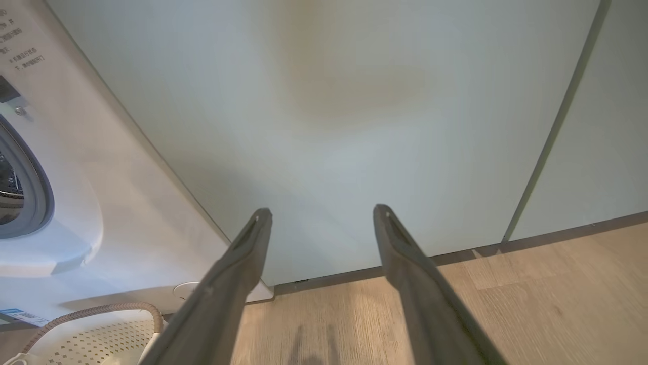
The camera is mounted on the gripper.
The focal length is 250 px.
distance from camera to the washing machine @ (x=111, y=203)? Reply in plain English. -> In camera coordinates, the washing machine @ (x=111, y=203) has a depth of 28.3 centimeters.
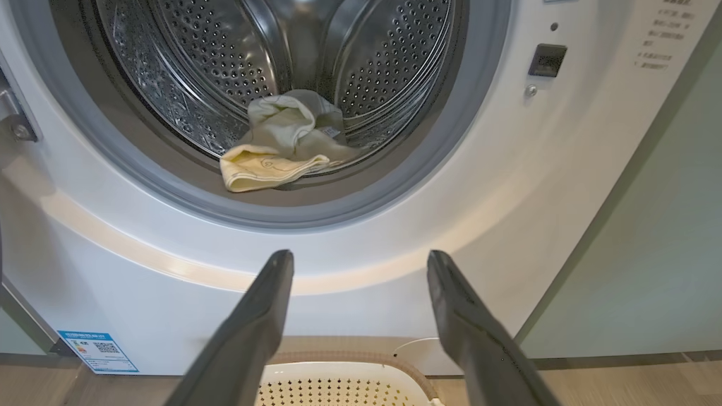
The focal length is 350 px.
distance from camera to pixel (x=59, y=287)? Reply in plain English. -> In camera coordinates, pixel (x=59, y=287) has a depth of 36.1 centimeters.
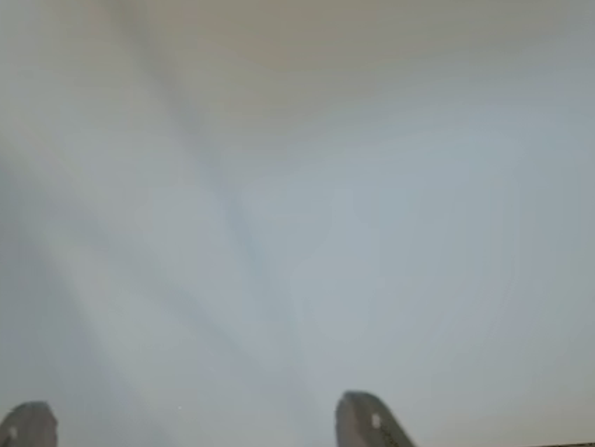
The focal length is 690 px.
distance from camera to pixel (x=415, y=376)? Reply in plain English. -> In camera coordinates, pixel (x=415, y=376) has a depth of 30.9 centimeters.
